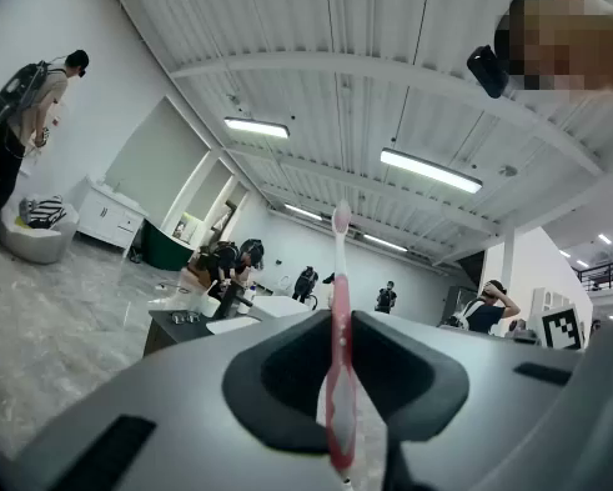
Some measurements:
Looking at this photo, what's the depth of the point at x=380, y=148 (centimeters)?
207.5cm

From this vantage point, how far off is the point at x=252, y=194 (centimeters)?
543.0cm

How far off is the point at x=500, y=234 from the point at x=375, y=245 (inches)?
122.6in

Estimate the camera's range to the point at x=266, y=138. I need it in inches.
119.3in

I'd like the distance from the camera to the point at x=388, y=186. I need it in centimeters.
272.4cm

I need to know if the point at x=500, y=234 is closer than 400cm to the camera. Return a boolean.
true

